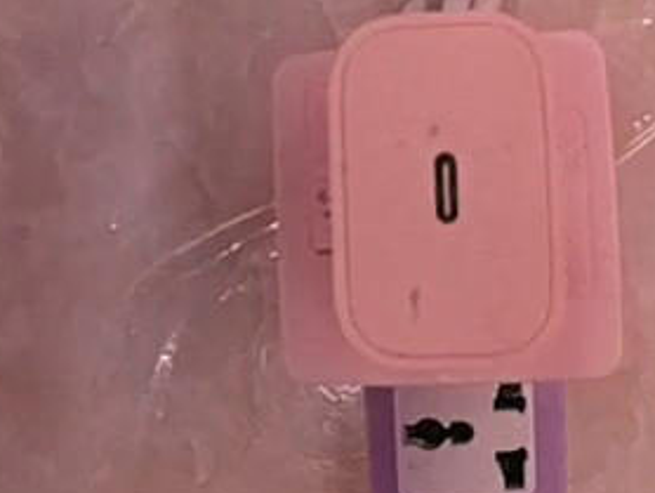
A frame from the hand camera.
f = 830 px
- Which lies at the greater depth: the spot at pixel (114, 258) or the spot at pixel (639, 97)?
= spot at pixel (114, 258)
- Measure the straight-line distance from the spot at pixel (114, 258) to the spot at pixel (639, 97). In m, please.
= 0.161
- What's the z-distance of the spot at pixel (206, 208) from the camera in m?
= 0.244
